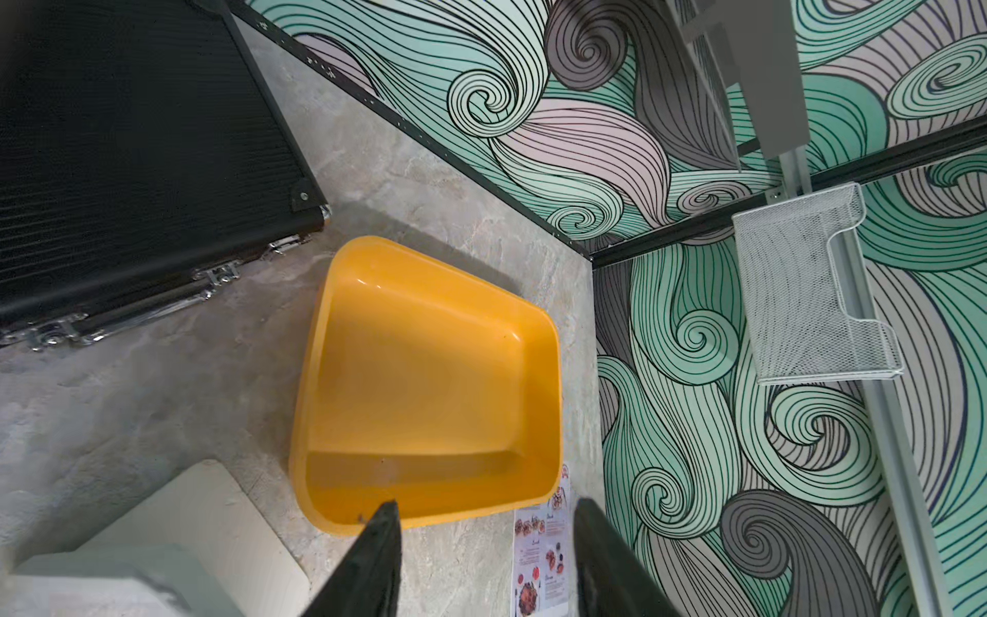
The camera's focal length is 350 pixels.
Input: Distance of the yellow tray at x=430, y=410 from the gripper fingertips in inches? Reply in plain English.
Output: The yellow tray at x=430, y=410 is located 13.5 inches from the end effector's fingertips.
